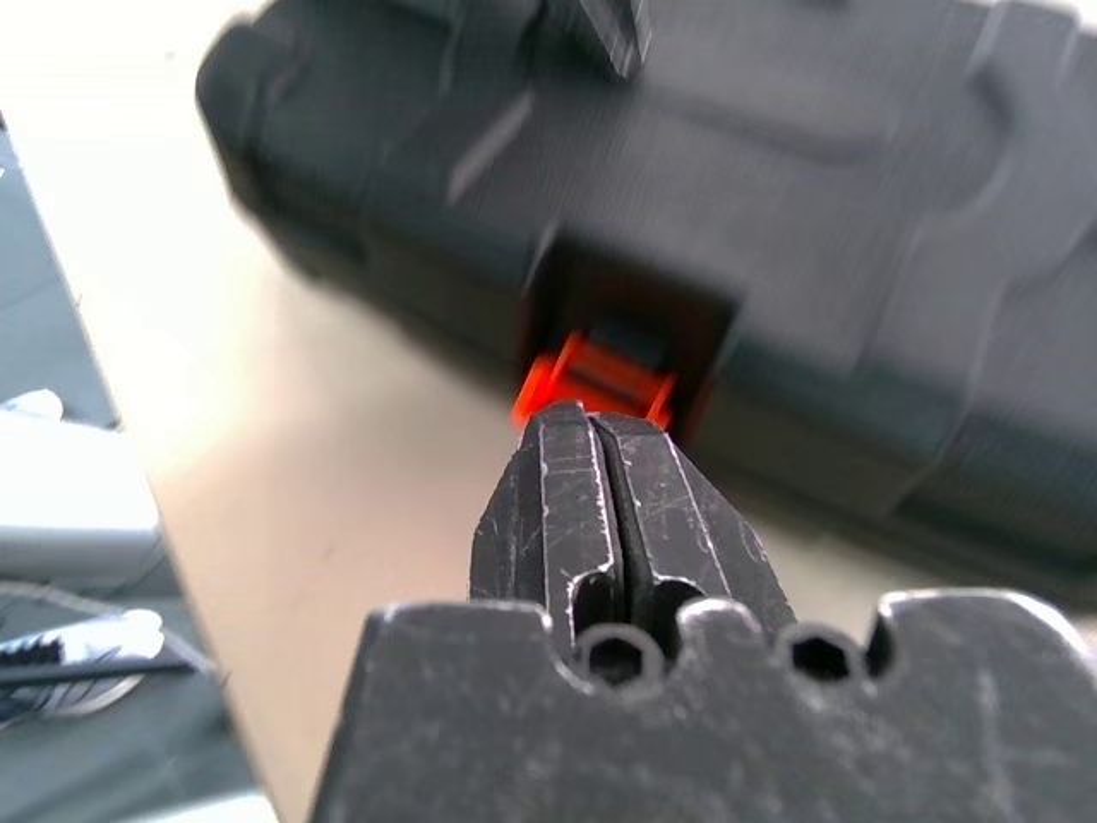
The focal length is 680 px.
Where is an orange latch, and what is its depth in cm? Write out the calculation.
Location: (593, 372)
Opposite edges: (526, 379), (675, 382)
Apparent span = √((675 - 526)² + (382 - 379)²) = 149 px
True span ≈ 2.8 cm
Distance from the camera = focal length × true span / apparent span = 680 × 2.8 / 149 = 12.8 cm
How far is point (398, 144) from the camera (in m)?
0.14
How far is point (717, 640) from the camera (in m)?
0.05
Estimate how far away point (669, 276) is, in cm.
12.3
